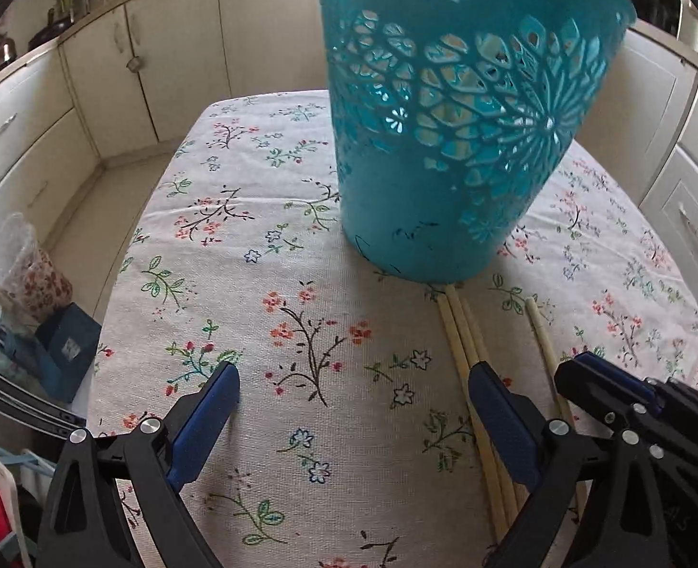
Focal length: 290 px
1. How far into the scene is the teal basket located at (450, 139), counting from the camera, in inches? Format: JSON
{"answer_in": 3.1}
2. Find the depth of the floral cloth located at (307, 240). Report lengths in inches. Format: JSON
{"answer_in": 6.5}
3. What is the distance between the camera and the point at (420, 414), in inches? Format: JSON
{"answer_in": 4.4}
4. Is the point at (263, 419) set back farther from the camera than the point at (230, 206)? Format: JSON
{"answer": false}
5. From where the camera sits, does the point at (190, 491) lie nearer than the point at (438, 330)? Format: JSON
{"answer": true}
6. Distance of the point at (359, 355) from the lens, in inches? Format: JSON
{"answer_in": 5.0}
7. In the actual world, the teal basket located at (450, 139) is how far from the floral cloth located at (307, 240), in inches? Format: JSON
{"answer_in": 4.0}
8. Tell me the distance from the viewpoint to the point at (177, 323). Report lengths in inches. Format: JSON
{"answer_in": 5.1}
